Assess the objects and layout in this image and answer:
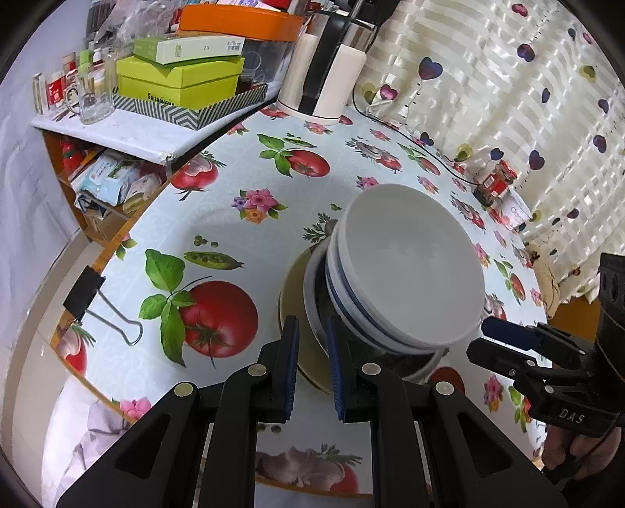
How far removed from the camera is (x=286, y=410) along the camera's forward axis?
65 millimetres

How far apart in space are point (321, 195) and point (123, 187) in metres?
0.54

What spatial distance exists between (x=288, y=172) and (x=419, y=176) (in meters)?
0.29

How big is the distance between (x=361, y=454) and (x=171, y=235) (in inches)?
10.39

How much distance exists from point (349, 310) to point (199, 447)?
9.3 cm

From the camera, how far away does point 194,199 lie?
23.6 centimetres

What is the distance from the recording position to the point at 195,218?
0.734 ft

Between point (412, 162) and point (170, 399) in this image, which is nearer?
point (170, 399)

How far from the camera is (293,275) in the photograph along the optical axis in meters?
0.18

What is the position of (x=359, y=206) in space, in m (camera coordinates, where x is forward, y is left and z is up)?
(0.132, -0.028, 0.031)

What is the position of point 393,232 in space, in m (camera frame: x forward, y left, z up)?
(0.137, -0.050, 0.018)

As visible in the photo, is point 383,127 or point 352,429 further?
point 383,127

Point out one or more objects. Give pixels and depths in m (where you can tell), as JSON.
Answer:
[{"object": "binder clip", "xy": [90, 297]}, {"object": "white kettle", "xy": [320, 78], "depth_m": 0.297}]

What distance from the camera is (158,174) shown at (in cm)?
50.8

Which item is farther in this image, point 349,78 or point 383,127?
point 383,127

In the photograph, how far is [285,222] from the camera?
0.26 metres

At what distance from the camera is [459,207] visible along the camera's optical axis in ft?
1.40

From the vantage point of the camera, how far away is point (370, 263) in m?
0.12
